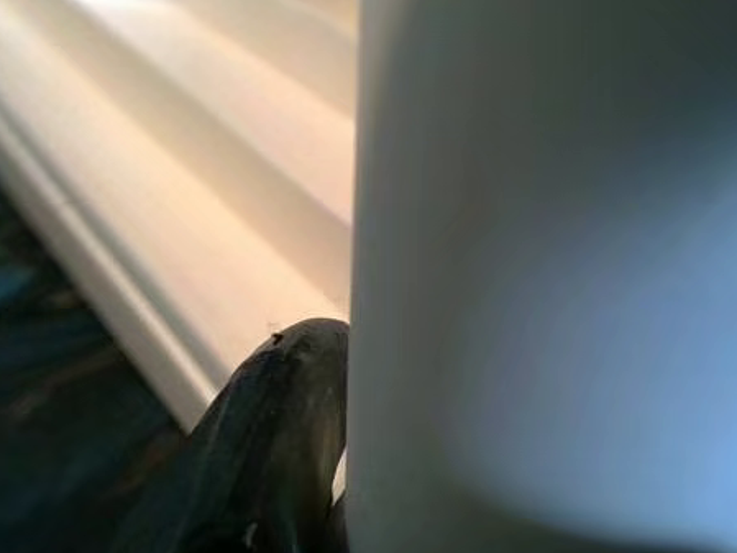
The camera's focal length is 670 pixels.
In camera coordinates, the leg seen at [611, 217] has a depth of 4.3 centimeters.
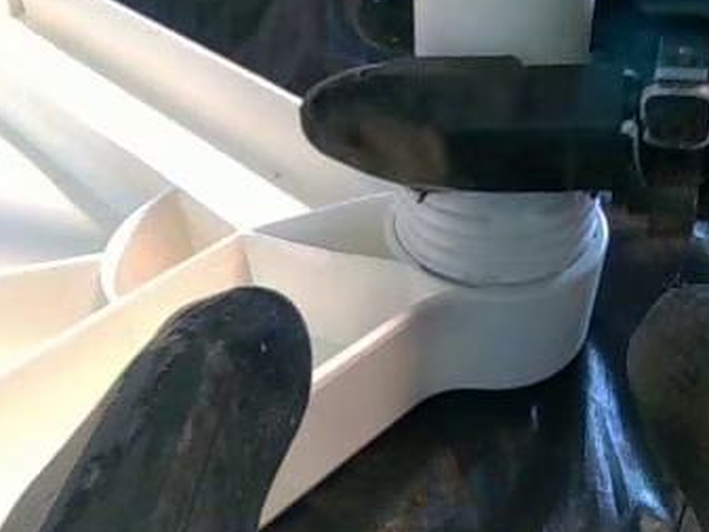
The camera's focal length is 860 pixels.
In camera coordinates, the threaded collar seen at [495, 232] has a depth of 17.6 centimeters.
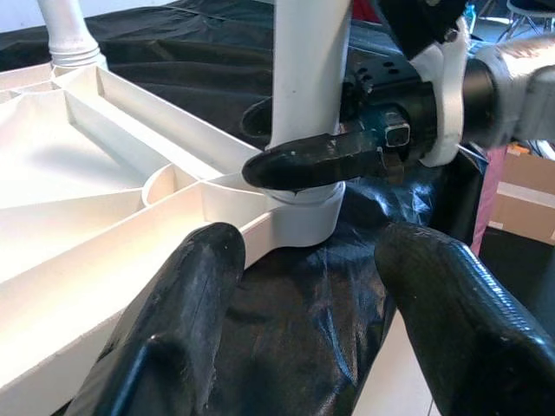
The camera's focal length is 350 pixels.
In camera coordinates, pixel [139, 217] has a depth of 17.3 centimeters.
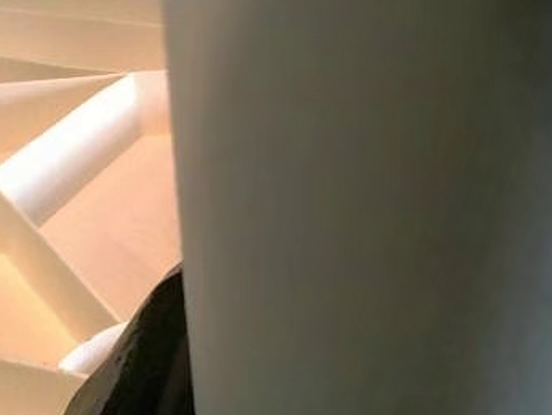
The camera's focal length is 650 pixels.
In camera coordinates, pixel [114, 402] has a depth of 6.3 centimeters.
